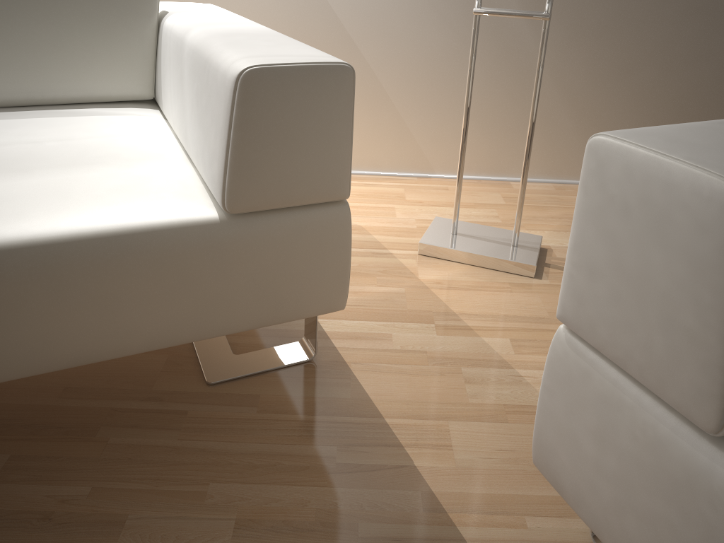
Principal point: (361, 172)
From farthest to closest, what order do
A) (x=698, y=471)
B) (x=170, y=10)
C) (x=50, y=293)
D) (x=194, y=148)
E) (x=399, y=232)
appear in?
1. (x=399, y=232)
2. (x=170, y=10)
3. (x=194, y=148)
4. (x=50, y=293)
5. (x=698, y=471)

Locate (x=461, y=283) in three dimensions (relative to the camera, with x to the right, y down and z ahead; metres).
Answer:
(0.23, 0.26, 1.44)

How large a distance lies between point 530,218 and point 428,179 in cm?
40

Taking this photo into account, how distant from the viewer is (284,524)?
2.68 feet

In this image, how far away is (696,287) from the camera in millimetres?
468

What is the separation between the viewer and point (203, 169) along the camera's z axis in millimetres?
895

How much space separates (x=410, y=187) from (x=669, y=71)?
3.00ft

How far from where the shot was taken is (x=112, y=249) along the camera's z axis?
0.77m

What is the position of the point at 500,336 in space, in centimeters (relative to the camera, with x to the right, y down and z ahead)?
(28, 33, 125)

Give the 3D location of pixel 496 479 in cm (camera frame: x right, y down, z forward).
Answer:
(20, 45, 91)

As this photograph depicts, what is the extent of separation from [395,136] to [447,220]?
474 millimetres

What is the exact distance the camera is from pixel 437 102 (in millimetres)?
2031

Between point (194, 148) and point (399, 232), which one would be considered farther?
point (399, 232)

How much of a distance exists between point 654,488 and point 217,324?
570 millimetres

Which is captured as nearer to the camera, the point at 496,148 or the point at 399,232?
the point at 399,232

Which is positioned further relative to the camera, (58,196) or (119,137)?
(119,137)

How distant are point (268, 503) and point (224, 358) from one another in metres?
0.33

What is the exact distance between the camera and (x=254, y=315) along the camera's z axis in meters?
0.89

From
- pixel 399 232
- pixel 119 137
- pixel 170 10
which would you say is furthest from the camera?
pixel 399 232

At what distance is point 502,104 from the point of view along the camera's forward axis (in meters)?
2.03

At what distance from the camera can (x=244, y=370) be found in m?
1.10

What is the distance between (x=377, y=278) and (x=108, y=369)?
0.61 metres

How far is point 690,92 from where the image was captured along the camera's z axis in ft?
6.62
